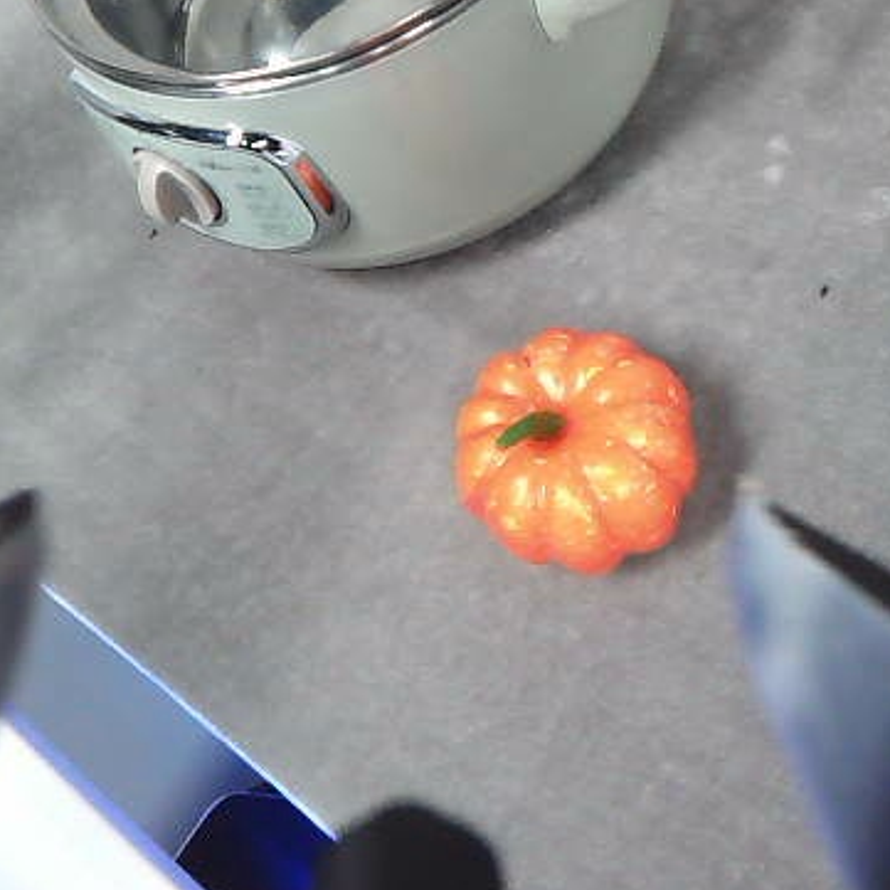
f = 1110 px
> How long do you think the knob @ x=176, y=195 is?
approx. 3.6 cm
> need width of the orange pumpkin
approx. 7.8 cm
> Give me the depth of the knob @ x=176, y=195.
approx. 41.9 cm
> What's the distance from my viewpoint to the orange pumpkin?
approx. 36.2 cm
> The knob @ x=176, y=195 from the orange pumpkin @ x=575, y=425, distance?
approx. 17.2 cm
